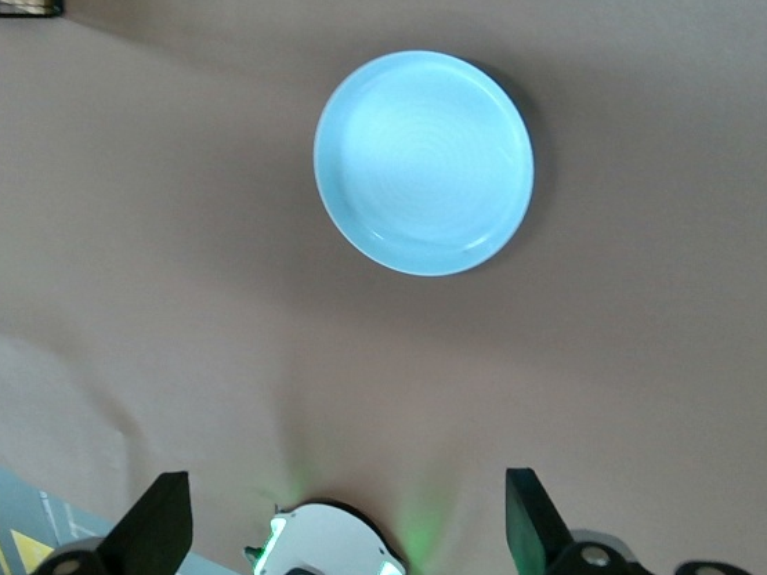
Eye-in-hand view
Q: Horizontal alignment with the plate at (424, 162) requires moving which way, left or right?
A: right
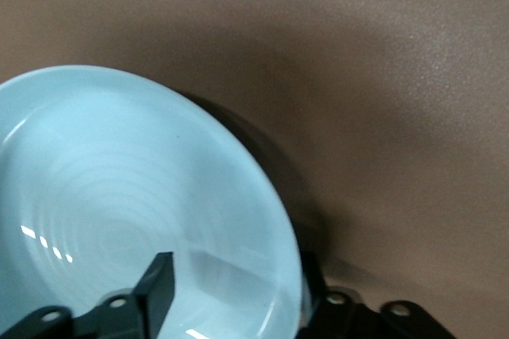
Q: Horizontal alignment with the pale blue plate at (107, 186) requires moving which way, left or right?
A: left
